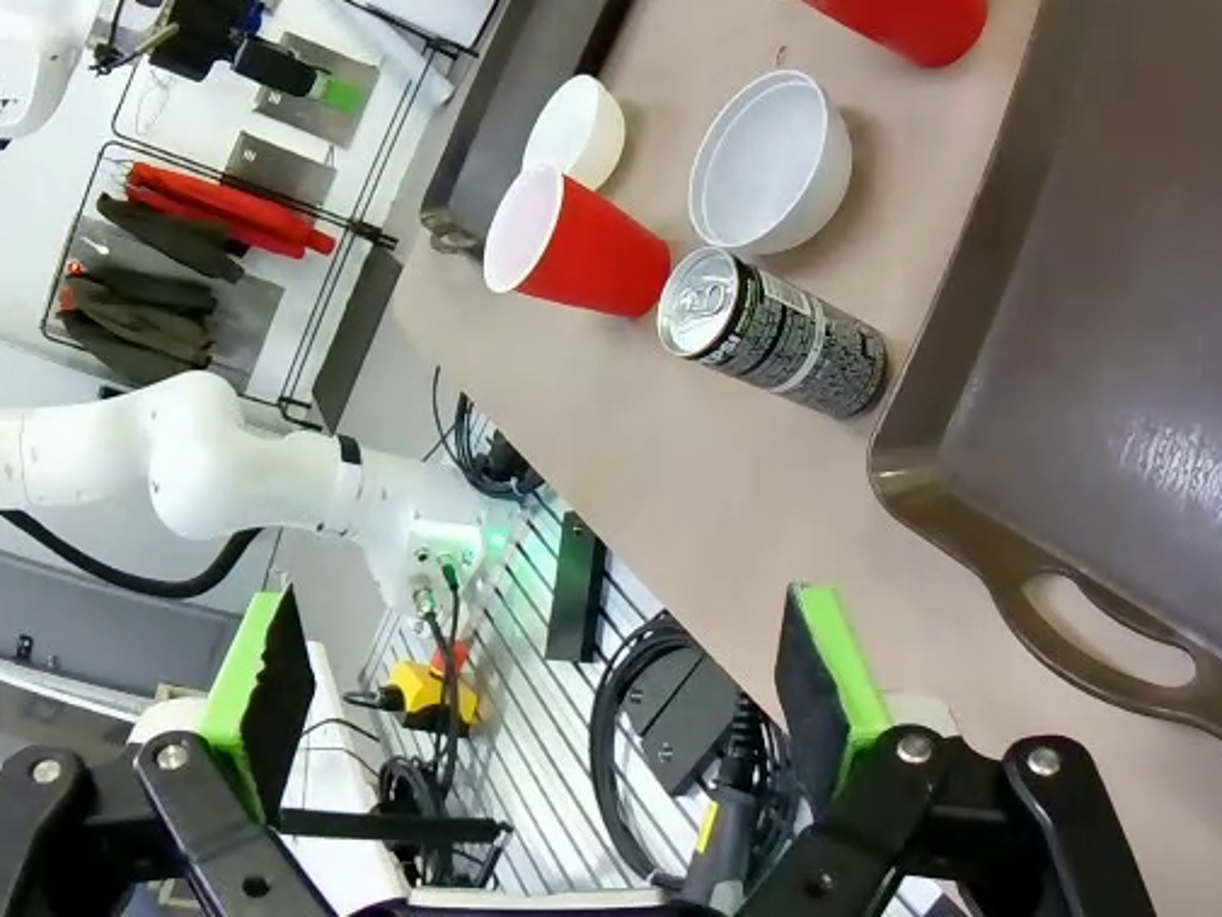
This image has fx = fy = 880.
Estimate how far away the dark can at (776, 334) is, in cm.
40.3
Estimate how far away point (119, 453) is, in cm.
83.1
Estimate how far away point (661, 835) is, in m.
0.628
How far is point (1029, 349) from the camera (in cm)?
34.5
